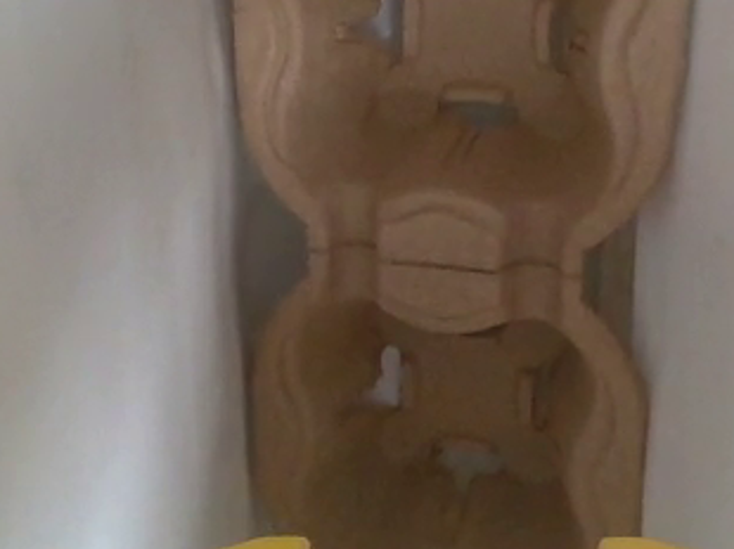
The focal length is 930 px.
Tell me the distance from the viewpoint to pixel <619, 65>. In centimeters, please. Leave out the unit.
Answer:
21.4
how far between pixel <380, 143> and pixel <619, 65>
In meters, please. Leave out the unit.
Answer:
0.068
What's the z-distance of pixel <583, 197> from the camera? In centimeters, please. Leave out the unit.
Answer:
22.8
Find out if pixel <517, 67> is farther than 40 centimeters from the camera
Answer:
No.
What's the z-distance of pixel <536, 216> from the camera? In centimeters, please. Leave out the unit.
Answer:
23.0
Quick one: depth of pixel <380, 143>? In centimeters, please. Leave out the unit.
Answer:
25.1
